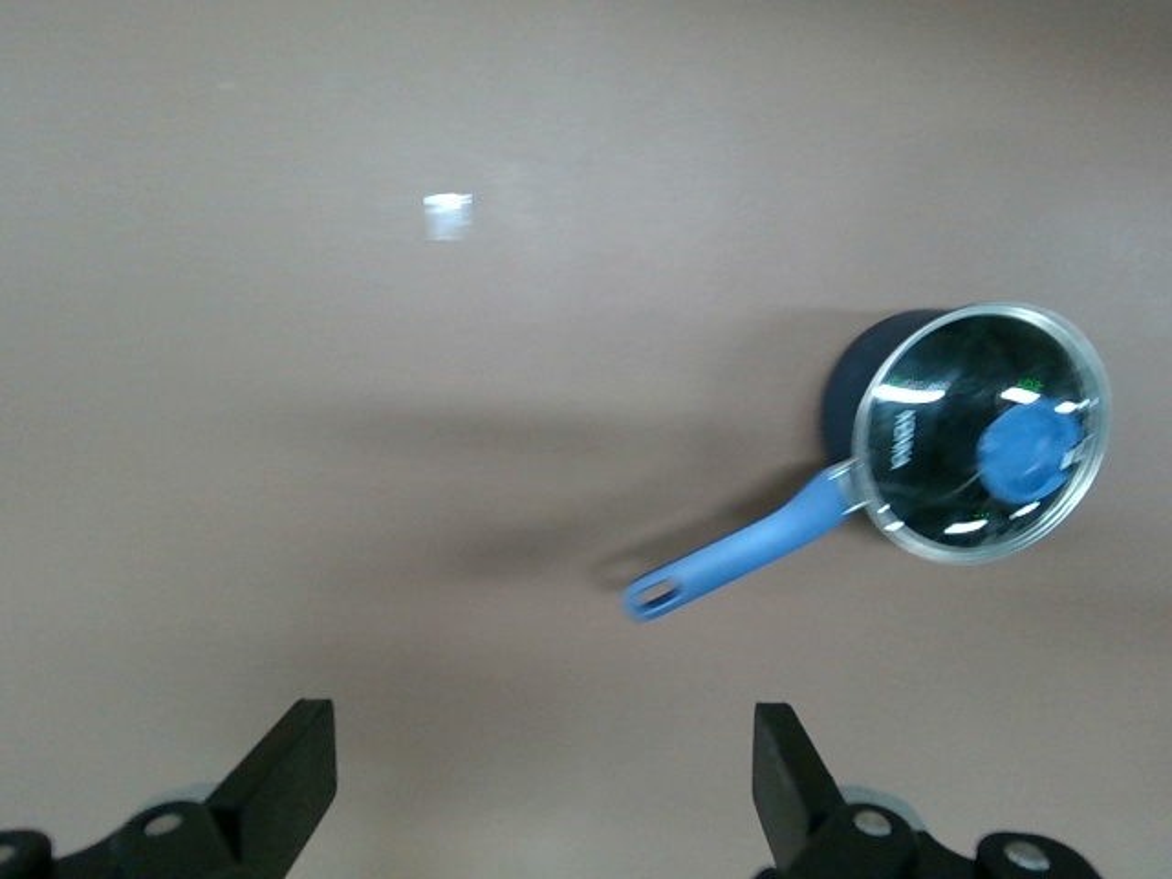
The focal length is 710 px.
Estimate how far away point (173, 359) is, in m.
0.495
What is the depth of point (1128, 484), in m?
0.565
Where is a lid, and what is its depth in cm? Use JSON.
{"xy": [982, 420], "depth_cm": 45.1}
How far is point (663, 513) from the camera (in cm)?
54.4
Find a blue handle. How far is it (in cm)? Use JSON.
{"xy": [819, 504], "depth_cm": 46.6}
